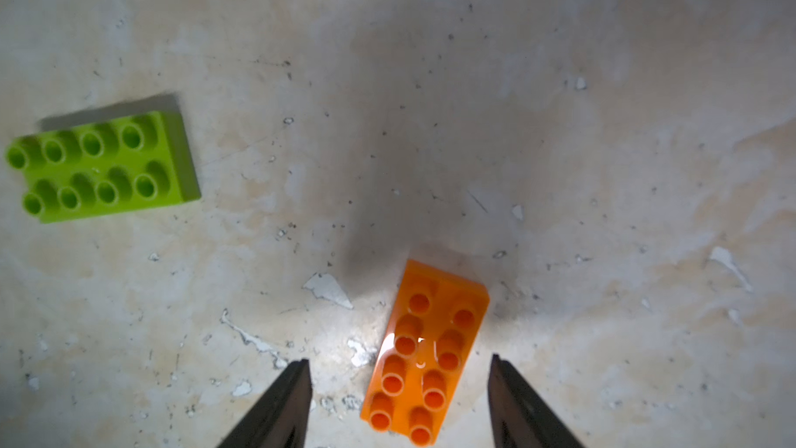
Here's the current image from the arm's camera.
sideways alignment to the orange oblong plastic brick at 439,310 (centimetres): right by 1.8
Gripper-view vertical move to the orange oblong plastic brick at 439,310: up
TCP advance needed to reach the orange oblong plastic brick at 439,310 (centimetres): 1.7
